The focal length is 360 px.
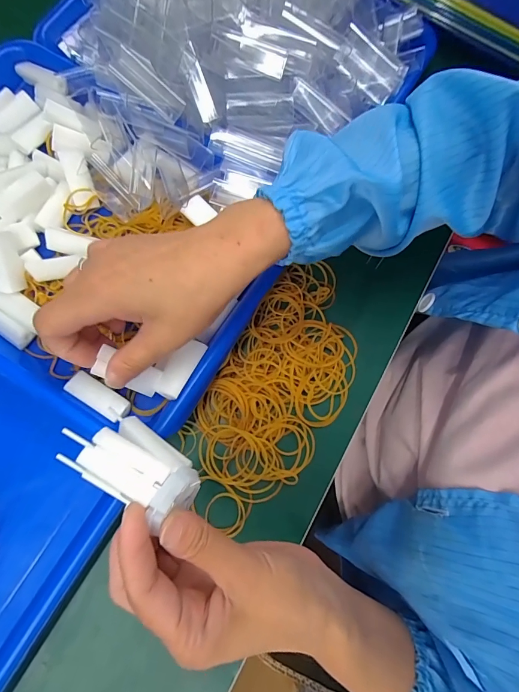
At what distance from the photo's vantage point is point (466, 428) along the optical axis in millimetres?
242

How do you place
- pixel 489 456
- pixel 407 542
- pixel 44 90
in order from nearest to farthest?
pixel 489 456 < pixel 407 542 < pixel 44 90

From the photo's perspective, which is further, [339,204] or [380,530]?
[380,530]

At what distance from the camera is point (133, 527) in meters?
0.178

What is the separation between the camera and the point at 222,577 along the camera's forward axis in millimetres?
188

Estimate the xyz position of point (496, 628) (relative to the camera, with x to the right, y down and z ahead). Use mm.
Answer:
(121, 144, 186)

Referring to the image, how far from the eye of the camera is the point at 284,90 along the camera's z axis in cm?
28.6

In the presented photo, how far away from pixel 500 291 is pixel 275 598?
24.3cm

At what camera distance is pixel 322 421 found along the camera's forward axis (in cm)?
31.3

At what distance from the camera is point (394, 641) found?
0.794ft

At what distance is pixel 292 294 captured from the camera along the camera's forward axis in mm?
323

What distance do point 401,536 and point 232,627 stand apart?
135 mm

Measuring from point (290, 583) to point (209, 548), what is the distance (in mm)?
47

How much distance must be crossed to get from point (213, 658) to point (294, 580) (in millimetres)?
52

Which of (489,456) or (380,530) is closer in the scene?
(489,456)

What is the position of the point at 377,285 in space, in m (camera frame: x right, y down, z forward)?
(0.110, -0.056, 0.340)

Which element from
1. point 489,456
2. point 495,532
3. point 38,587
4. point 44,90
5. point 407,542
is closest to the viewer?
point 495,532

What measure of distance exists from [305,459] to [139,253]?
0.687 ft

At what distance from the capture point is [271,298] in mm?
326

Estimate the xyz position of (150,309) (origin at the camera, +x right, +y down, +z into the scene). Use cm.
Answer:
(-6.0, -2.0, 20.1)

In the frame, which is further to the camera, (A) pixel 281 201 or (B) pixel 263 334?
(B) pixel 263 334

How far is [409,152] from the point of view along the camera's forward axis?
217 millimetres

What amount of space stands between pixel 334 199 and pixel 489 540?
0.199m
